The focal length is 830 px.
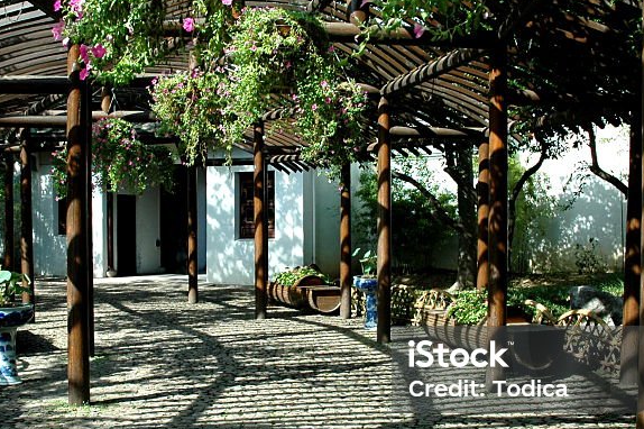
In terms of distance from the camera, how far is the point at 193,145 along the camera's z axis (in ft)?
26.6

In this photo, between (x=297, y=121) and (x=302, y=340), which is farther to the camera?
(x=302, y=340)

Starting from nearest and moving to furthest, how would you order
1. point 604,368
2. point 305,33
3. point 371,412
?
1. point 305,33
2. point 371,412
3. point 604,368

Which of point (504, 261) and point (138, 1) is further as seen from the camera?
point (504, 261)

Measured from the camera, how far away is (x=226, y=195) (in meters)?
19.9

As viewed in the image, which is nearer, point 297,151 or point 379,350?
point 379,350

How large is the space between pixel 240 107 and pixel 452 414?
302 cm

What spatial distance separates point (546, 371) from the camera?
8.50m

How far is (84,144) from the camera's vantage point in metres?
7.40

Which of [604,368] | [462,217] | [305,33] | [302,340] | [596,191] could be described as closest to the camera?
[305,33]

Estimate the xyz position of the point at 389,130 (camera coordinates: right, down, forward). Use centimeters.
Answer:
(86, -106, 1064)

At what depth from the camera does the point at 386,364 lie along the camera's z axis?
918 centimetres

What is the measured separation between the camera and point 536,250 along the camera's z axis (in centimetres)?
1893

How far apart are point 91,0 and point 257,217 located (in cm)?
921

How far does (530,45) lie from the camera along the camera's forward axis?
7751mm

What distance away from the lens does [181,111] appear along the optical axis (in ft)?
24.3

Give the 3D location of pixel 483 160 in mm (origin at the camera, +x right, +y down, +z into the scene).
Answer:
(1927, -649, 10094)

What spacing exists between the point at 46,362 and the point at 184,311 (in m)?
5.16

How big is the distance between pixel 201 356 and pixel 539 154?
11.1 metres

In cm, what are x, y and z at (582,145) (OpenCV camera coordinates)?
(549, -145, 1785)

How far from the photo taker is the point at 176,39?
500cm

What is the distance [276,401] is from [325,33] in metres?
3.19

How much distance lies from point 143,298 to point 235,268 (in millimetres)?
3896
